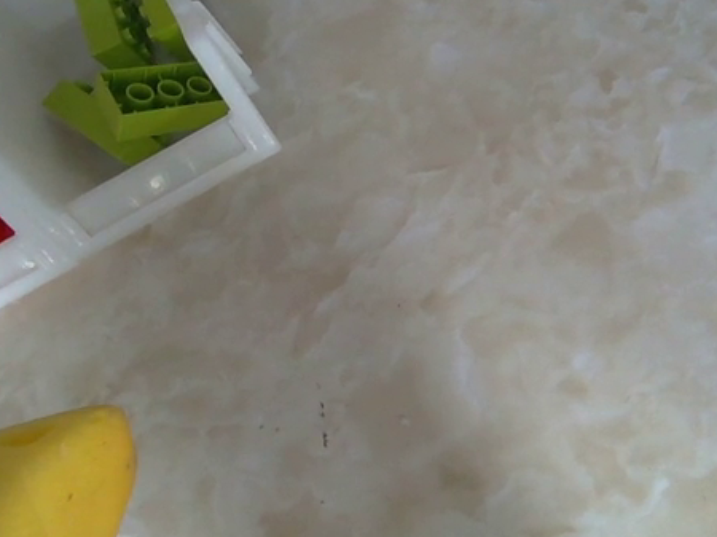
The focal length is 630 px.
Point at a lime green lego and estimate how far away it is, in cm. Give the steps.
Location: (113, 26)
Edge pixels: (81, 24), (137, 6)
Apparent size = sqrt((137 - 81)**2 + (24 - 6)**2) = 59 px
Physical size ~ 3.3 cm
Distance from the camera = focal length * physical size / apparent size = 630 * 3.3 / 59 = 35.2 cm
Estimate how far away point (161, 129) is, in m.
0.327
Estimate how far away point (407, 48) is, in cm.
35.9
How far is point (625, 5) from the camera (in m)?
0.346
